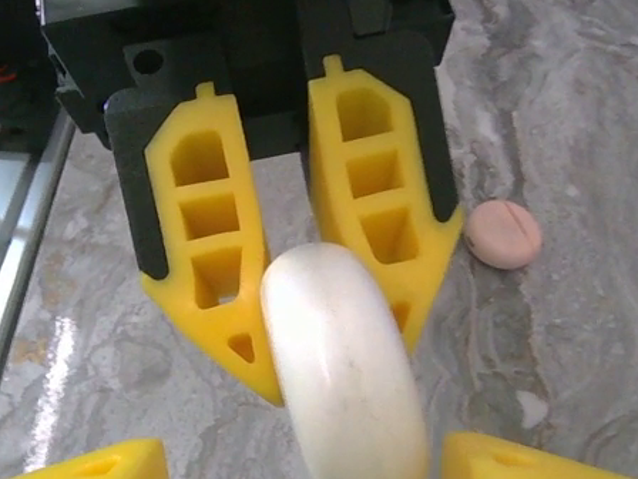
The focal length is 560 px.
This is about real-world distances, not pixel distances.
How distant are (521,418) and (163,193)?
0.897 ft

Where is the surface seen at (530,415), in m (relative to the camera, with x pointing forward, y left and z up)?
(0.314, -0.119, -0.099)

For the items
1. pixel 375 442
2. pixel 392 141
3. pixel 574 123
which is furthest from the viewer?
pixel 574 123

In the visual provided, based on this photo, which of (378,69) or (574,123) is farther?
(574,123)

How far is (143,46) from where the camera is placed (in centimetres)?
11.2

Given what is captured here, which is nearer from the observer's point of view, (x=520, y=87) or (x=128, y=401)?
(x=128, y=401)

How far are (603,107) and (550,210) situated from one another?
0.456ft

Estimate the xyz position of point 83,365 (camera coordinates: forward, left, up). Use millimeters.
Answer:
(295, 128, -69)

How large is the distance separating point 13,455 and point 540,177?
38.6 cm

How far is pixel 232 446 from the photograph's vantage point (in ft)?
0.926

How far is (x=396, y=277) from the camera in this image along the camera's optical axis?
110 millimetres

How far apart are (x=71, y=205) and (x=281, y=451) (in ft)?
0.668

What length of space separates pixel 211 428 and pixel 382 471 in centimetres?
22.3

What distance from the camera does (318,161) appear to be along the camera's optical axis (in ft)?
0.377

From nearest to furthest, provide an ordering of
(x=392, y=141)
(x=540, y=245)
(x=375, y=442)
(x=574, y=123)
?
(x=375, y=442), (x=392, y=141), (x=540, y=245), (x=574, y=123)

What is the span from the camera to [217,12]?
11.6cm

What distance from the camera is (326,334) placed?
8.6 centimetres

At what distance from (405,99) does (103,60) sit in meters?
0.066

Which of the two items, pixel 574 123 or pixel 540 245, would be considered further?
pixel 574 123

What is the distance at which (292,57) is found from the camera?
127 millimetres

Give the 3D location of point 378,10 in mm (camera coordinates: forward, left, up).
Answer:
(112, -12, 46)

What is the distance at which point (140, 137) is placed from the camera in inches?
4.24

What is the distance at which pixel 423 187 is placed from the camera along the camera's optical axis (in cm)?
11.2
